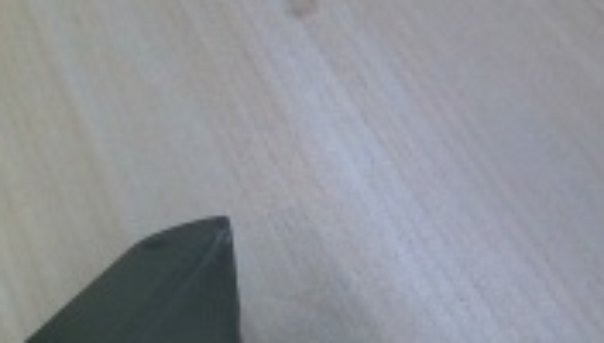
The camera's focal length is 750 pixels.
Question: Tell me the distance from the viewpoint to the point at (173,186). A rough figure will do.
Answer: ~5 inches.

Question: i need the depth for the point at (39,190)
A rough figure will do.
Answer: ~5 inches.

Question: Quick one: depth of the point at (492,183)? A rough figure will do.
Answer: ~5 inches.

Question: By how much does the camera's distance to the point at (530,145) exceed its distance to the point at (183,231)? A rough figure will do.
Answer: ~1 inch.

